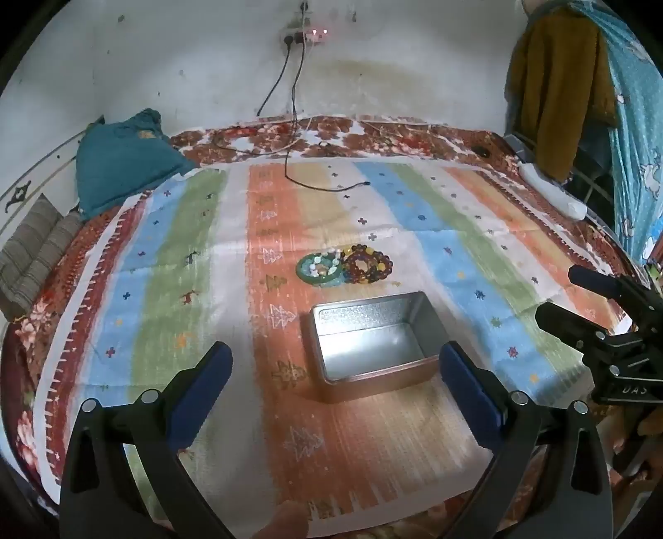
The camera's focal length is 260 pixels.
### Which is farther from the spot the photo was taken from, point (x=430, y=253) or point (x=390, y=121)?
point (x=390, y=121)

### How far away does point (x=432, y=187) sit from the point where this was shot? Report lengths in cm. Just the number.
67.7

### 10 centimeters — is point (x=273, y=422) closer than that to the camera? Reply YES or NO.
NO

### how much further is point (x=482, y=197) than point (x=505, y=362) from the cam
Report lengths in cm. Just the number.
38.4

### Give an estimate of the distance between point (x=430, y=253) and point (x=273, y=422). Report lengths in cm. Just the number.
37.7

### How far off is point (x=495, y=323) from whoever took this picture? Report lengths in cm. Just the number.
34.1

